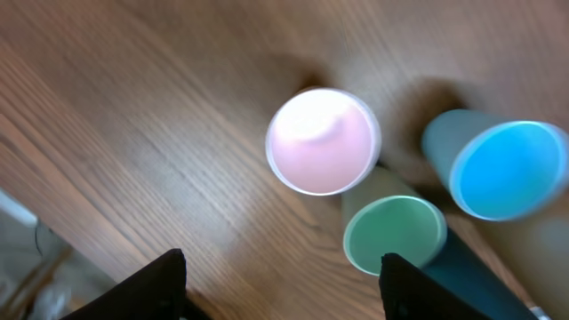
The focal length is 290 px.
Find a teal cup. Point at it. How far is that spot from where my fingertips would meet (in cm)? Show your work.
Where the fingertips would meet: at (282, 263), depth ≈ 9.5 cm
Teal cup: at (496, 156), depth ≈ 22.9 cm
Ahead = object depth − fingertip depth = 22.9 − 9.5 = 13.4 cm
Right of the fingertips ≈ 17.0 cm
Down from the fingertips ≈ -3.7 cm
Total distance = √(ahead² + right² + down²) = √(13.4² + 17.0² + (-3.7)²) = 22.0 cm
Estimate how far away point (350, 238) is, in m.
0.232
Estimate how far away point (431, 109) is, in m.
0.270
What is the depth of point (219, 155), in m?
0.297
